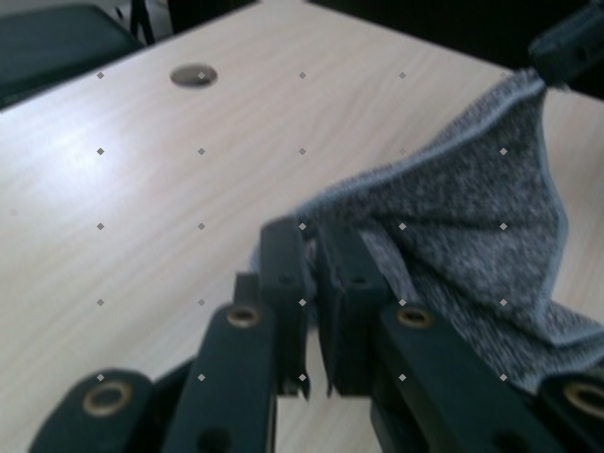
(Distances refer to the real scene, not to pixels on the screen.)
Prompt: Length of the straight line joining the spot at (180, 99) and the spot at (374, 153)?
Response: Approx. 19.2 cm.

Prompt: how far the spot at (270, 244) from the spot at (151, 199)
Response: Approx. 23.2 cm.

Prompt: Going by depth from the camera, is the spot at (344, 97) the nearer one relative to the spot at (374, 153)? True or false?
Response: False.

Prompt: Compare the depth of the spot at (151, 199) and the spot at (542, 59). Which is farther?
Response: The spot at (151, 199).

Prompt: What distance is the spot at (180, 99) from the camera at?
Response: Approx. 38.7 cm.

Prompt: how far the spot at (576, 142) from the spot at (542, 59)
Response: Approx. 19.9 cm.

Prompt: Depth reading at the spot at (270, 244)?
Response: Approx. 9.3 cm.

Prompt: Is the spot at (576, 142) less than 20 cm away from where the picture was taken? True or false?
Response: False.

